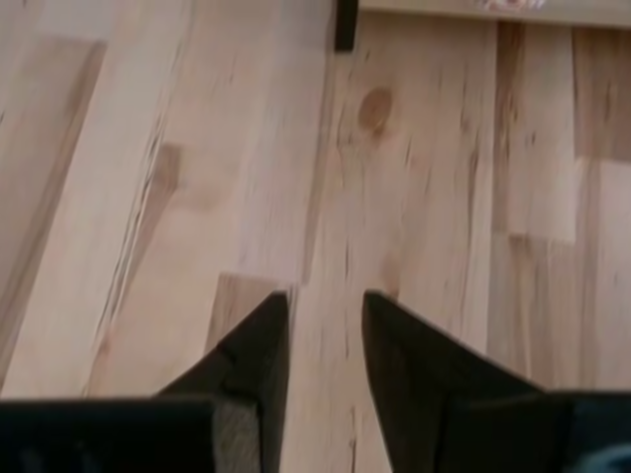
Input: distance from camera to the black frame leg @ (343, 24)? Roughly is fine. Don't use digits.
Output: two hundred forty millimetres
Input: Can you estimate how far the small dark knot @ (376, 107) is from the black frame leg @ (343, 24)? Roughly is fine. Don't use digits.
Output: fifty-one millimetres
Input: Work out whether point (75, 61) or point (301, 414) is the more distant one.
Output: point (75, 61)
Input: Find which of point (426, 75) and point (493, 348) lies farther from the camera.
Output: point (426, 75)
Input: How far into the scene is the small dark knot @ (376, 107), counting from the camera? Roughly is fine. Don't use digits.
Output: two hundred thirty-seven millimetres
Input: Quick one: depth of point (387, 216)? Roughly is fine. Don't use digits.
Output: two hundred twenty-one millimetres
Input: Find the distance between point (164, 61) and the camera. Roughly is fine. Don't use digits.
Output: two hundred thirty-four millimetres
